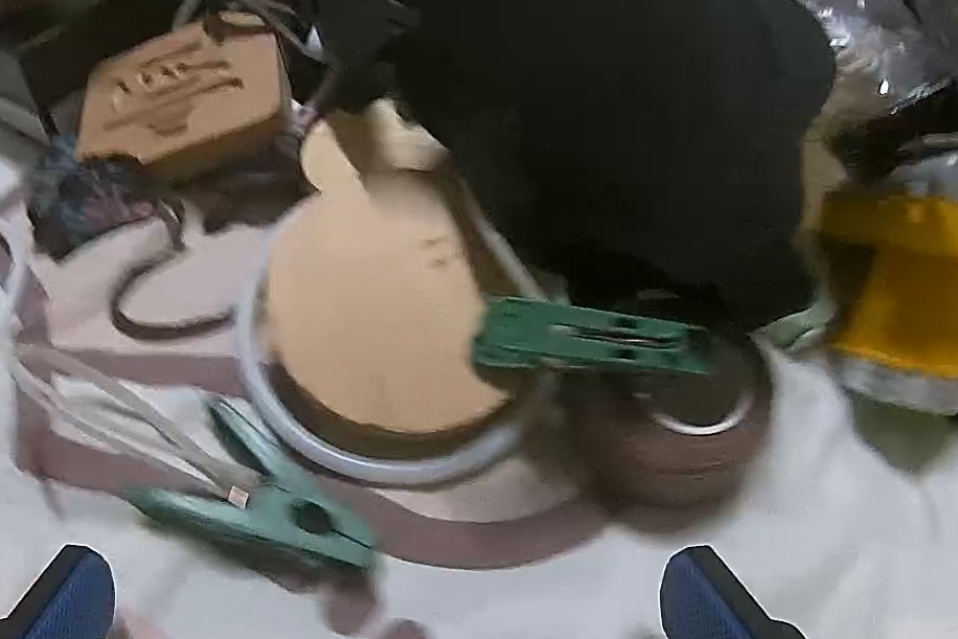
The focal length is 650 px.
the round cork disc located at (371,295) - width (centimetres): 5.0
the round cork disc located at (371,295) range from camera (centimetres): 14.7
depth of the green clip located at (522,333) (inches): 4.6
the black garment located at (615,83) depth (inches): 4.7
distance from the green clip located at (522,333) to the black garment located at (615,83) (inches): 2.3
